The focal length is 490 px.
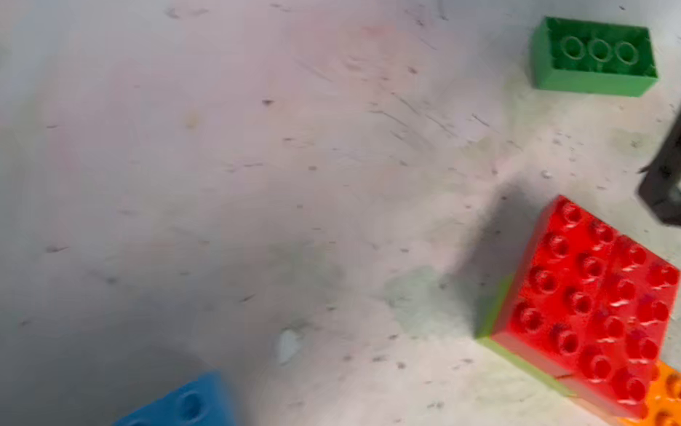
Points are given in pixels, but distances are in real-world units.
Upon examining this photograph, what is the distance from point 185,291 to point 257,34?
0.118m

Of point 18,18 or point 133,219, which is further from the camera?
point 18,18

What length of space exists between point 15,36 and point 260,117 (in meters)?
0.110

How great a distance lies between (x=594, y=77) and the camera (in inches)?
8.96

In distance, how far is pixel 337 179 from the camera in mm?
238

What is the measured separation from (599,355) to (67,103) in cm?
24.8

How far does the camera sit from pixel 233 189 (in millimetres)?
238

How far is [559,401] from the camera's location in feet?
0.694

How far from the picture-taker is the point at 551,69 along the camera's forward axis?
0.227 metres

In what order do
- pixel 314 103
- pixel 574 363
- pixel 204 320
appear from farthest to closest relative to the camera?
1. pixel 314 103
2. pixel 204 320
3. pixel 574 363

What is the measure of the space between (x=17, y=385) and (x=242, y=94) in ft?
0.442

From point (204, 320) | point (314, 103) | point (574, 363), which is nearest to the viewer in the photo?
point (574, 363)

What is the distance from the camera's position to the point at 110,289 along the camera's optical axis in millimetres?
230

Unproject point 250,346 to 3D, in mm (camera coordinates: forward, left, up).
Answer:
(222, 33, -50)

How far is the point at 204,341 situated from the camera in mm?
224

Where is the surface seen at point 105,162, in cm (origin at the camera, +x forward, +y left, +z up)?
(24.2, 9.6, 2.2)

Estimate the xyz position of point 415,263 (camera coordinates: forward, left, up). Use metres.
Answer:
(0.228, -0.037, -0.022)

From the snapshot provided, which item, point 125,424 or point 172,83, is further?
point 172,83

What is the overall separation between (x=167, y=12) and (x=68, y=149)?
7.4cm

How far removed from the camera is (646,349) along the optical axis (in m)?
0.178

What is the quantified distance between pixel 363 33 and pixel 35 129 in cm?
14.8

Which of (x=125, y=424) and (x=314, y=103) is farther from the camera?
(x=314, y=103)

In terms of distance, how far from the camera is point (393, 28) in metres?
0.257
